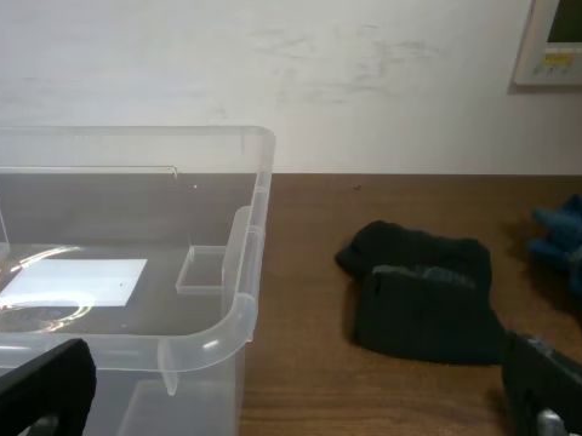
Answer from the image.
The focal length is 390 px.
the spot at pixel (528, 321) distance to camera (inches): 13.8
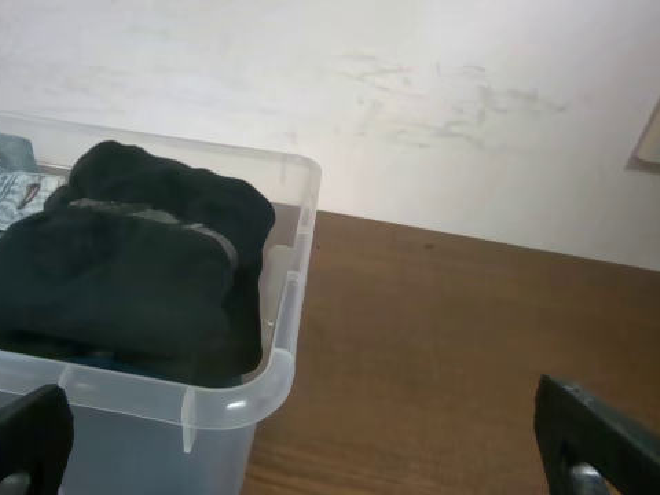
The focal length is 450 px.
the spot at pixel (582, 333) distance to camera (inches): 18.7
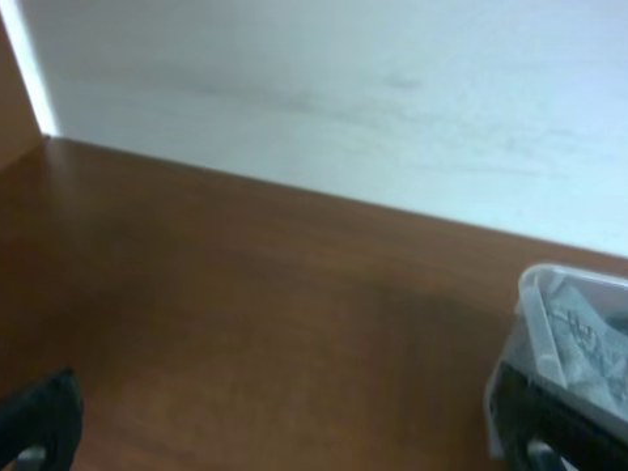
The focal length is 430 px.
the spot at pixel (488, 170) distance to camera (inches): 21.2
